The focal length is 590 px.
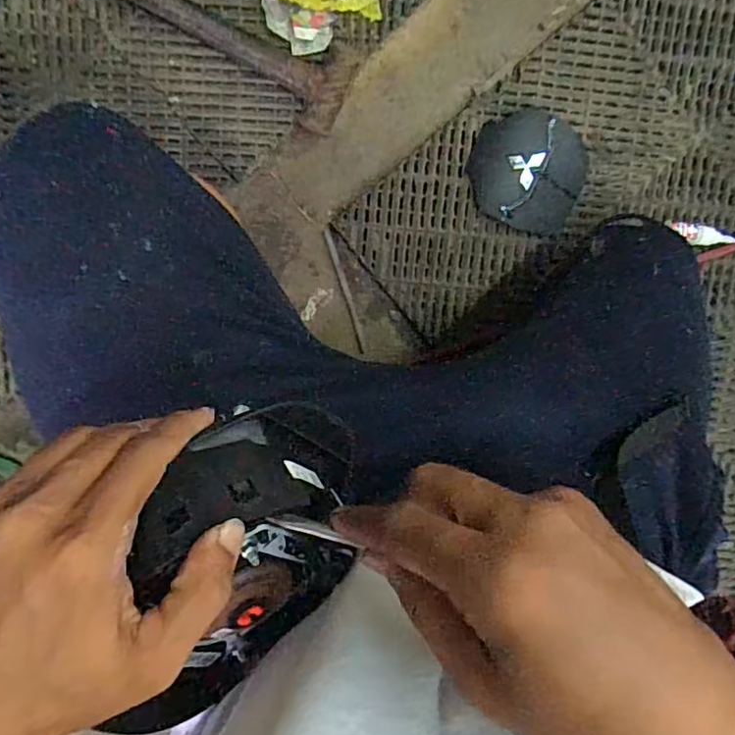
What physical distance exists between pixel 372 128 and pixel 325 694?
23.93 inches

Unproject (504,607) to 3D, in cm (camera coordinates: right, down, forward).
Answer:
(4.4, 7.8, 19.1)

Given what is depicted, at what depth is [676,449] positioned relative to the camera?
467 millimetres

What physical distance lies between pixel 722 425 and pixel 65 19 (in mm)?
912

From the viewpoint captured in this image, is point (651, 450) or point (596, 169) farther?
point (596, 169)

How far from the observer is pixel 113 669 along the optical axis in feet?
0.752

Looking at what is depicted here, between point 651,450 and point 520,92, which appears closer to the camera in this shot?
point 651,450

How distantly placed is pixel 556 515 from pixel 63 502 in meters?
0.187

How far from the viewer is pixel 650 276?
1.801 feet

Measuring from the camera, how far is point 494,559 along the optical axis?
19.3cm

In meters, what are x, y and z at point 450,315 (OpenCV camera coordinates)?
(0.102, -0.064, 0.720)

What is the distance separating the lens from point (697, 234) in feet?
2.287

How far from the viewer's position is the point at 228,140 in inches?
26.33

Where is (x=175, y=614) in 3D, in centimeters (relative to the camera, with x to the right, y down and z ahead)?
(-7.7, 9.9, 23.6)

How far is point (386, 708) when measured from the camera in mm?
256

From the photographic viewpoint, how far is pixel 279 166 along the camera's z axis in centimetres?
69.0

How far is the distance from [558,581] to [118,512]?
0.545ft

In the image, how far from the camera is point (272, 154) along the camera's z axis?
2.244 ft

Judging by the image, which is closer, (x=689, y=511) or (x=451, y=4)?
(x=689, y=511)

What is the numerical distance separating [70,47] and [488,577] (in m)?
0.720

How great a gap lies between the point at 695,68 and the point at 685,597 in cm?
59.5
